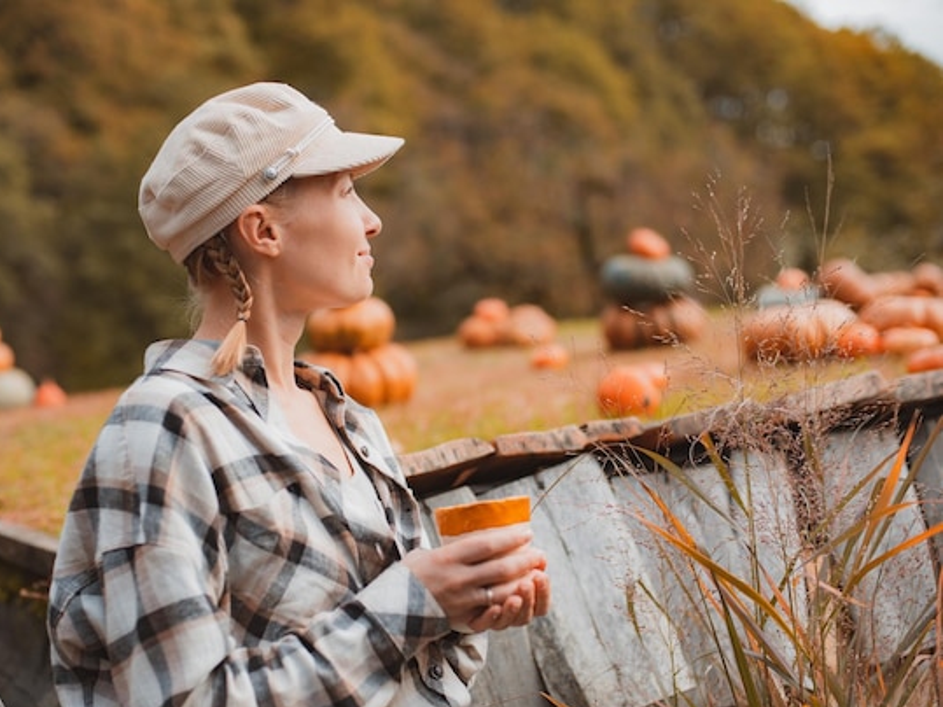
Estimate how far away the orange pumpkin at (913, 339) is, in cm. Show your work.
Edge pixels: (880, 342), (940, 340)
Physical span: about 31.0 cm
Apparent span = sqrt((940 - 880)^2 + (342 - 340)^2) = 60 px
Focal length: about 1130 px
Depth = focal length * physical span / apparent span = 1130 * 31.0 / 60 = 583.8 cm
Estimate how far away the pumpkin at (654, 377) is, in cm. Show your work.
Edge pixels: (641, 362), (668, 388)
Physical span: about 17.3 cm
Apparent span = sqrt((668 - 641)^2 + (388 - 362)^2) = 37 px
Depth = focal length * physical span / apparent span = 1130 * 17.3 / 37 = 528.4 cm
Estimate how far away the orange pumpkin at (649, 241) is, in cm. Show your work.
Edge pixels: (627, 236), (671, 251)
Physical span: about 37.8 cm
Apparent span = sqrt((671 - 627)^2 + (251 - 236)^2) = 46 px
Depth = focal length * physical span / apparent span = 1130 * 37.8 / 46 = 928.6 cm
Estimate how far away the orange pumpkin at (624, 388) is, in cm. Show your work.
Edge pixels: (595, 393), (661, 393)
Physical span: about 27.9 cm
Apparent span = 661 - 595 = 66 px
Depth = focal length * physical span / apparent span = 1130 * 27.9 / 66 = 477.7 cm
